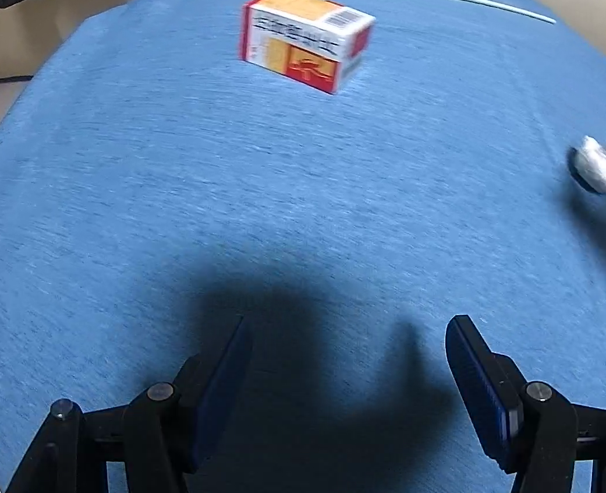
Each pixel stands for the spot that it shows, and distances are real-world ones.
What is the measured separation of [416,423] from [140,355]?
0.121 meters

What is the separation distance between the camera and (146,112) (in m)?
0.207

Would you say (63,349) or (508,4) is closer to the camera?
(63,349)

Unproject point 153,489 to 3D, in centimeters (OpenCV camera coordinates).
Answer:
(-2.8, 4.4, 5.0)

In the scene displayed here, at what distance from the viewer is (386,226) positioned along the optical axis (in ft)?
0.590

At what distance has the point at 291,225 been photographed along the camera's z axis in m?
0.176

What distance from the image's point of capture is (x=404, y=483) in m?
0.121

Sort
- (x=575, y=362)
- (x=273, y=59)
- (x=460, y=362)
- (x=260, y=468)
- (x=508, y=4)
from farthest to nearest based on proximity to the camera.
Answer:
(x=508, y=4) > (x=273, y=59) > (x=575, y=362) > (x=260, y=468) > (x=460, y=362)

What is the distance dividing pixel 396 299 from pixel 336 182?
7.1cm

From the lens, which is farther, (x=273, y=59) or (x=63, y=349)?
(x=273, y=59)

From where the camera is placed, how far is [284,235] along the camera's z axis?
6.80 inches

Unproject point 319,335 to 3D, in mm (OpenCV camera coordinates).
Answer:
(7, 38, 151)

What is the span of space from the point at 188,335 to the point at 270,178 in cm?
9.2

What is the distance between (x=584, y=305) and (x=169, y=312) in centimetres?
22.8

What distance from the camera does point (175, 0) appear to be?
29.3 centimetres

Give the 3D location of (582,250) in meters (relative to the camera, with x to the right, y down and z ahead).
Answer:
(0.183, 0.005, 0.183)

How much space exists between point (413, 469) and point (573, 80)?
1.462ft

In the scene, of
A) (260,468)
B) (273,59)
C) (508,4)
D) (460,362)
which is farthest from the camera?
(508,4)

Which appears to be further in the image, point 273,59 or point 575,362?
point 273,59

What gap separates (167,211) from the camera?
0.174 m

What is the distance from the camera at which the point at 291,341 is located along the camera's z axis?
14.9 centimetres

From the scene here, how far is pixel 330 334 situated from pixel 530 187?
0.557ft

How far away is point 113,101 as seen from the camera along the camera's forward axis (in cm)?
21.1
